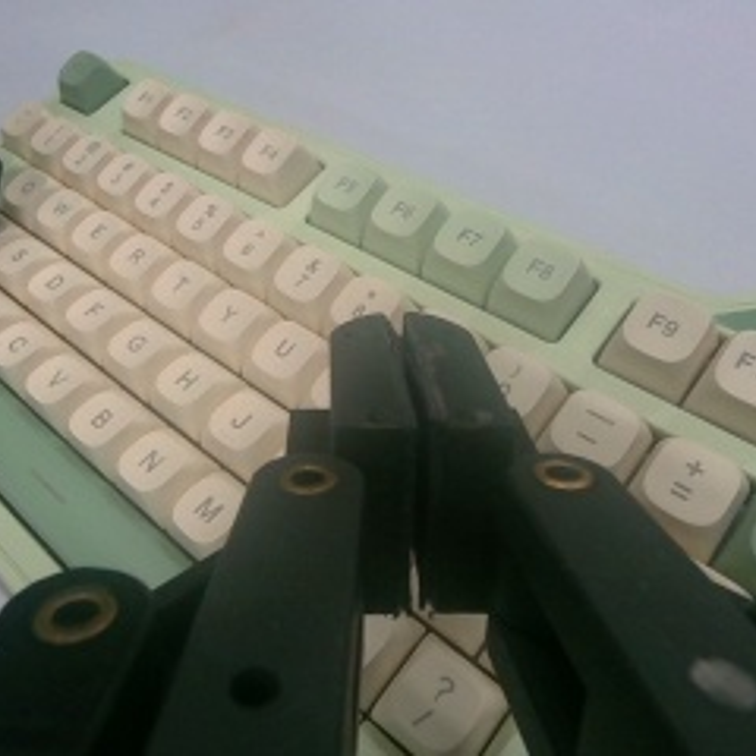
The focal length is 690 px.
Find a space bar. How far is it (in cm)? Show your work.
Position in the image: (80, 515)
Edges: (14, 509), (72, 447)
Size in pixels = √((72 − 14)² + (509 − 447)²) = 85 px
Real size ≈ 1.8 cm
Depth = focal length × real size ÷ size in pixels = 690 × 1.8 ÷ 85 = 14.6 cm
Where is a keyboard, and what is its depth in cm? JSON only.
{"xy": [74, 360], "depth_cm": 16.8}
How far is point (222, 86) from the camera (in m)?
0.287
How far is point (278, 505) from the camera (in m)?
0.069
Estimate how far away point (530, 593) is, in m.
0.069
